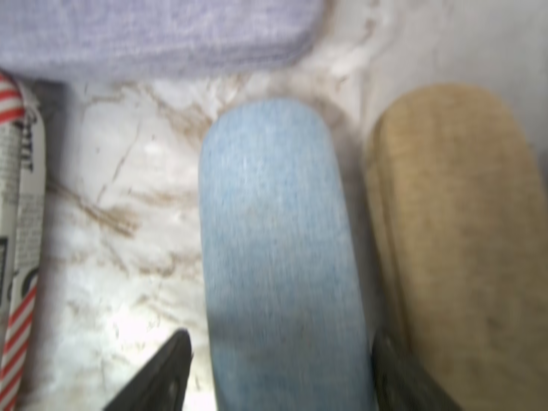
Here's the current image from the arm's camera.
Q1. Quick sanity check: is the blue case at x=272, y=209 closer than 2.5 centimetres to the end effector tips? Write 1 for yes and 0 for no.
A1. 0

